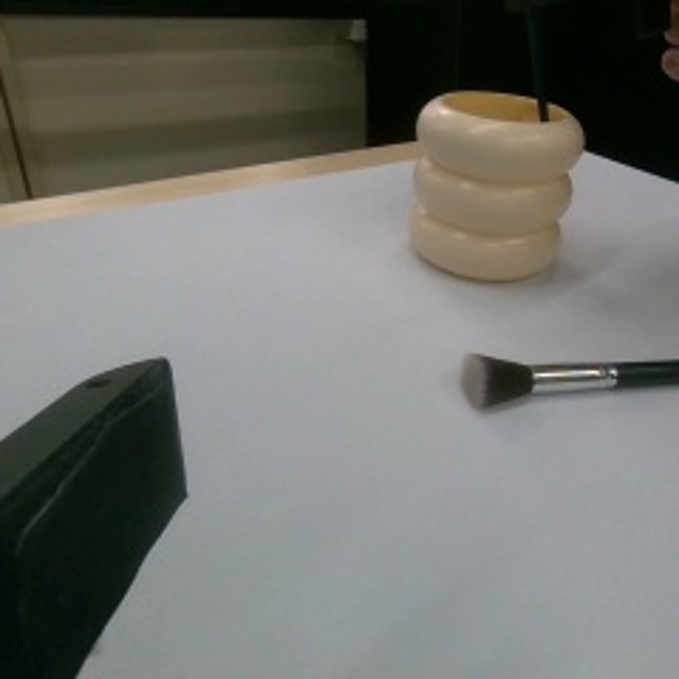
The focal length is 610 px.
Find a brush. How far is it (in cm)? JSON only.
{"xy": [499, 380], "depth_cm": 27.8}
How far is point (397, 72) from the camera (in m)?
1.409
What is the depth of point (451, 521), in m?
0.224
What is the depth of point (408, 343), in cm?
32.1
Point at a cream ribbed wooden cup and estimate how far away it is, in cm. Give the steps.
Pixel: (490, 173)
Endpoints: (413, 181), (569, 190)
Size in pixels = √((569 - 413)² + (190 - 181)²) = 156 px
Actual size ≈ 9.4 cm
Depth = focal length · actual size / size in pixels = 610 · 9.4 / 156 = 36.8 cm
